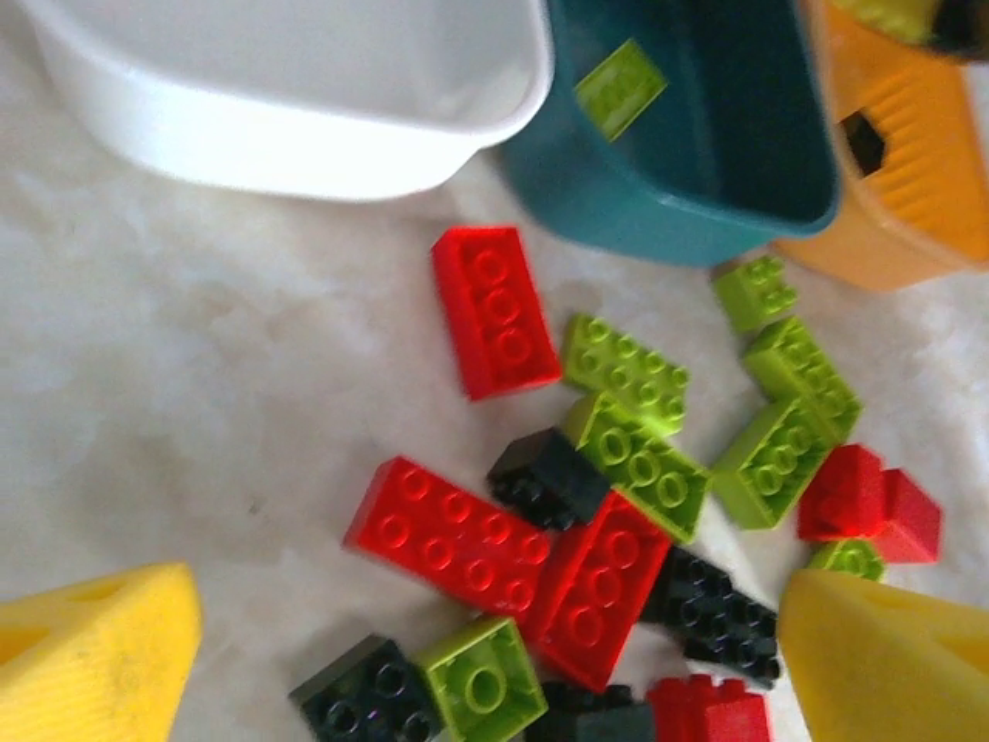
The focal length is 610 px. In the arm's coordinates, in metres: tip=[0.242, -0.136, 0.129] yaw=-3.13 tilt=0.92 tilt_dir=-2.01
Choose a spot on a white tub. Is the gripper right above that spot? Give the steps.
White tub: at (149, 91)
Going straight down, the gripper lands at: (306, 594)
Error right in the image ≈ -0.066 m
Error up in the image ≈ 0.119 m
Image right, in the arm's axes = (cos(yaw), sin(yaw)) = (cos(-3.13), sin(-3.13)) = (-1.000, -0.012)
Image up, in the arm's axes = (-sin(yaw), cos(yaw)) = (0.012, -1.000)
Move = error right × image right + error up × image up = -0.066 × (-1.000, -0.012) + 0.119 × (0.012, -1.000) = (0.067, -0.118) m
Goal = tip + move = (0.242, -0.136) + (0.067, -0.118) = (0.309, -0.254) m
Distance to move = √(0.067² + (-0.118)²) = 0.136 m
Lined up (within 0.02 m)? 0.136 ≥ 0.02, so no
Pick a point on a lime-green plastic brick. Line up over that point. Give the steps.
Lime-green plastic brick: at (479, 671)
Going straight down, the gripper lands at: (306, 594)
Error right in the image ≈ 0.050 m
Error up in the image ≈ -0.023 m
Image right, in the arm's axes = (cos(yaw), sin(yaw)) = (cos(-3.13), sin(-3.13)) = (-1.000, -0.012)
Image up, in the arm's axes = (-sin(yaw), cos(yaw)) = (0.012, -1.000)
Move = error right × image right + error up × image up = 0.050 × (-1.000, -0.012) + (-0.023) × (0.012, -1.000) = (-0.050, 0.022) m
Goal = tip + move = (0.242, -0.136) + (-0.050, 0.022) = (0.192, -0.114) m
Distance to move = √((-0.050)² + 0.022²) = 0.055 m
Already lined up (within 0.02 m)? 0.055 ≥ 0.02, so no
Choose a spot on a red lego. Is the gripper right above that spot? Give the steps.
Red lego: at (506, 354)
Going straight down, the gripper lands at: (306, 594)
Error right in the image ≈ 0.058 m
Error up in the image ≈ 0.083 m
Image right, in the arm's axes = (cos(yaw), sin(yaw)) = (cos(-3.13), sin(-3.13)) = (-1.000, -0.012)
Image up, in the arm's axes = (-sin(yaw), cos(yaw)) = (0.012, -1.000)
Move = error right × image right + error up × image up = 0.058 × (-1.000, -0.012) + 0.083 × (0.012, -1.000) = (-0.057, -0.084) m
Goal = tip + move = (0.242, -0.136) + (-0.057, -0.084) = (0.185, -0.220) m
Distance to move = √((-0.057)² + (-0.084)²) = 0.102 m
Lined up (within 0.02 m)? 0.102 ≥ 0.02, so no
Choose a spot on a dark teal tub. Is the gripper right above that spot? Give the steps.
Dark teal tub: at (722, 169)
Going straight down, the gripper lands at: (306, 594)
Error right in the image ≈ 0.202 m
Error up in the image ≈ 0.223 m
Image right, in the arm's axes = (cos(yaw), sin(yaw)) = (cos(-3.13), sin(-3.13)) = (-1.000, -0.012)
Image up, in the arm's axes = (-sin(yaw), cos(yaw)) = (0.012, -1.000)
Move = error right × image right + error up × image up = 0.202 × (-1.000, -0.012) + 0.223 × (0.012, -1.000) = (-0.199, -0.225) m
Goal = tip + move = (0.242, -0.136) + (-0.199, -0.225) = (0.043, -0.361) m
Distance to move = √((-0.199)² + (-0.225)²) = 0.300 m
Lined up (within 0.02 m)? 0.300 ≥ 0.02, so no
